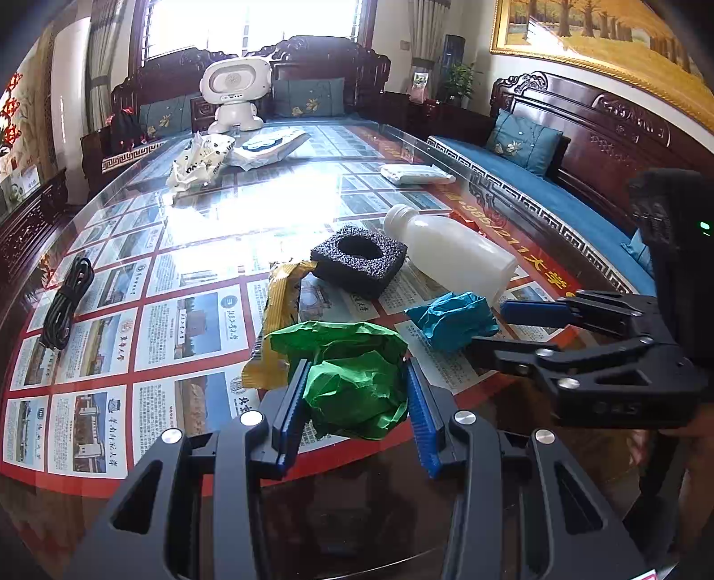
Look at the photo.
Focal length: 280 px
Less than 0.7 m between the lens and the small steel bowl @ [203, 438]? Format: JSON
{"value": null}
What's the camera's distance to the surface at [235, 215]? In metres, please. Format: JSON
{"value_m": 0.323}
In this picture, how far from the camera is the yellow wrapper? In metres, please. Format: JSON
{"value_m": 0.164}
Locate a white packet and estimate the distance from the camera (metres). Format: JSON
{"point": [415, 174], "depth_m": 0.455}
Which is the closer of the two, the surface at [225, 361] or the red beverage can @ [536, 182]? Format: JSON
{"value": null}
